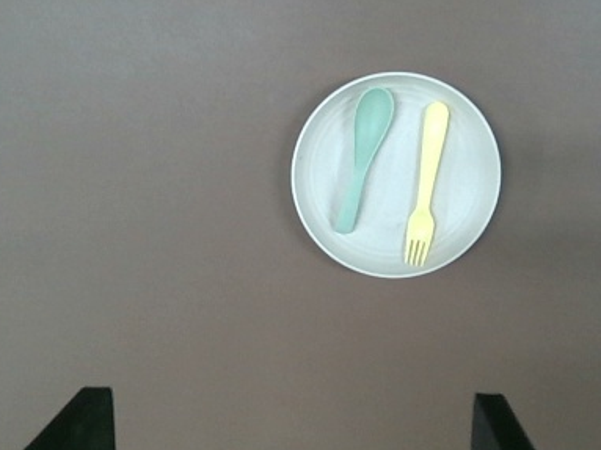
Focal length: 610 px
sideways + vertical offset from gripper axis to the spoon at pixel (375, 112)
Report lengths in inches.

Right 2.0 inches, then up 4.2 inches.

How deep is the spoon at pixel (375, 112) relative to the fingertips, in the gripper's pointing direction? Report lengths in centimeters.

42.4 centimeters.

